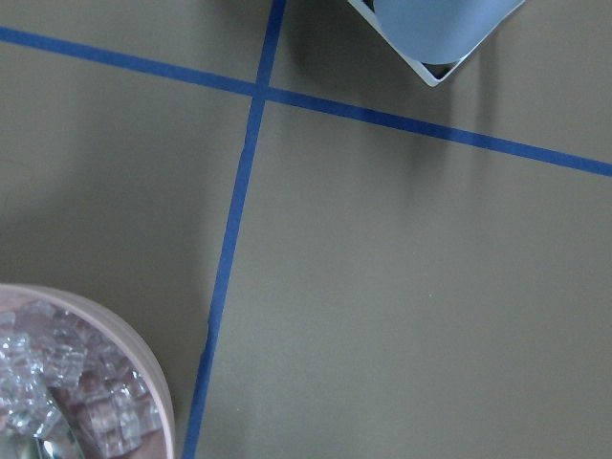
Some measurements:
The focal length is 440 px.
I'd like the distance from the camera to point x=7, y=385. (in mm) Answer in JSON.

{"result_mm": 297}

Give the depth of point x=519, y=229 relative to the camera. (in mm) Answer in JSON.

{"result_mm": 358}

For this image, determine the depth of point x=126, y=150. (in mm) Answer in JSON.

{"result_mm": 334}

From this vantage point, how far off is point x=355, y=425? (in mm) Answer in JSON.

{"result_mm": 360}

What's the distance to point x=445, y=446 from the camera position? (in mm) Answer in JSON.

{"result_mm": 366}

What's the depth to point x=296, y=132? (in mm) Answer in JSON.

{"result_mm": 341}

